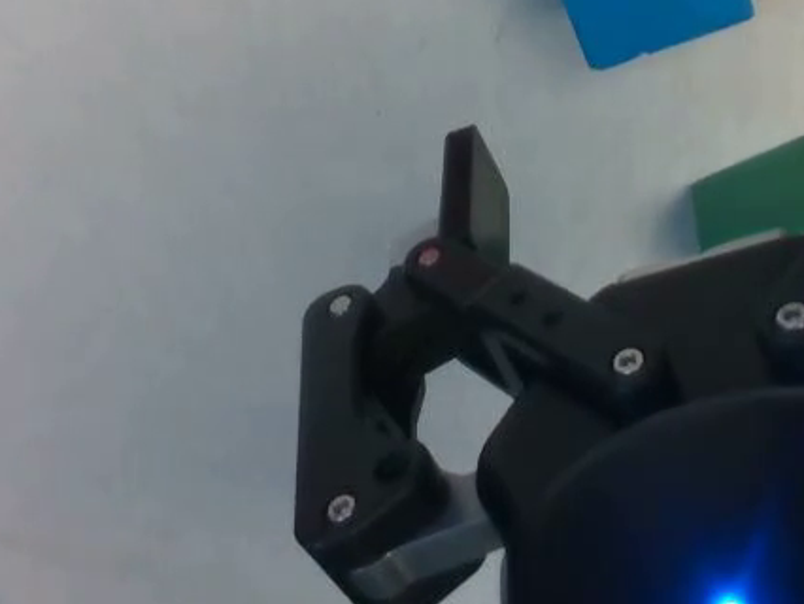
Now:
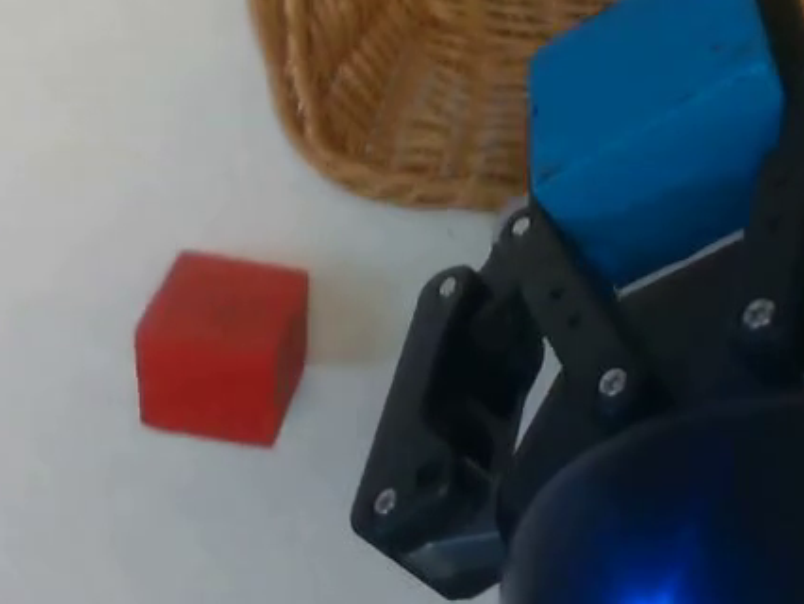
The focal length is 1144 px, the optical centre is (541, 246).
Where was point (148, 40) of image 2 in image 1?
out of view
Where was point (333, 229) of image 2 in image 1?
out of view
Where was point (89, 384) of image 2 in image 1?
out of view
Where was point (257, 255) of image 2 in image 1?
out of view
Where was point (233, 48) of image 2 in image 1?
out of view
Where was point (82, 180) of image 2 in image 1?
out of view
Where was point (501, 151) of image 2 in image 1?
out of view
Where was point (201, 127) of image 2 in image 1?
out of view
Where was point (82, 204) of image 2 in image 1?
out of view
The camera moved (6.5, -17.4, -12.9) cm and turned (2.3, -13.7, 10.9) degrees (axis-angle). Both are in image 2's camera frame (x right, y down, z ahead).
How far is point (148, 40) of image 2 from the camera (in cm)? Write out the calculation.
Match in image 1: out of view, so can't triangulate
Depth ≈ 39.5 cm
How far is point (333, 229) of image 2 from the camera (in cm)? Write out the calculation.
Match in image 1: out of view, so can't triangulate
Depth ≈ 43.3 cm
